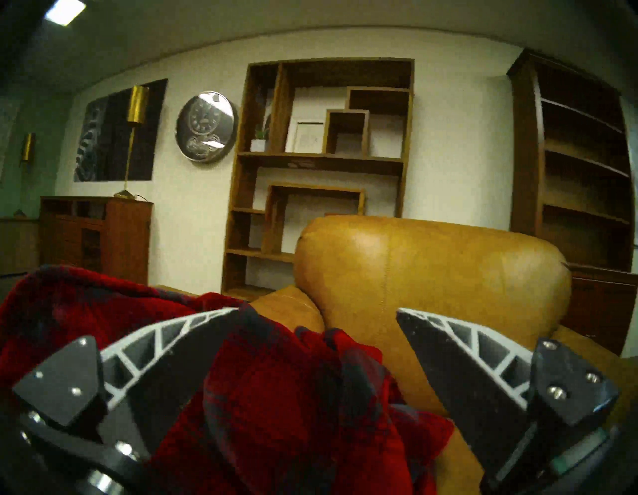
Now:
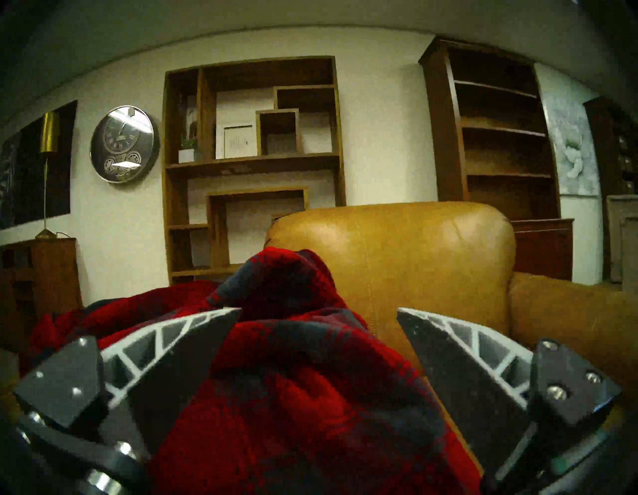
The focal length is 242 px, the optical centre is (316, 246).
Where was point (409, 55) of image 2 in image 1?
[497, 65]
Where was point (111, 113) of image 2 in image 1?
[197, 96]
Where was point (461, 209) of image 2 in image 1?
[513, 242]
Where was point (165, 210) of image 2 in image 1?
[231, 193]
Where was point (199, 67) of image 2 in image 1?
[280, 62]
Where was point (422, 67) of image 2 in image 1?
[510, 80]
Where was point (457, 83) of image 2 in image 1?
[544, 101]
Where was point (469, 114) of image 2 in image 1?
[556, 137]
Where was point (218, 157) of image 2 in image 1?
[288, 150]
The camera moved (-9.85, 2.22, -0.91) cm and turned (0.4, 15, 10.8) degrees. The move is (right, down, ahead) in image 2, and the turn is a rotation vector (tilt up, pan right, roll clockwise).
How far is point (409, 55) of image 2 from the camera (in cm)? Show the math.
Same point in image 1: (497, 65)
Lens distortion: too large to triangulate
Estimated depth ~ 168.4 cm
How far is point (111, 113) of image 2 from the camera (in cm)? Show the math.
Same point in image 1: (197, 96)
Lens distortion: too large to triangulate
Estimated depth ~ 153.3 cm
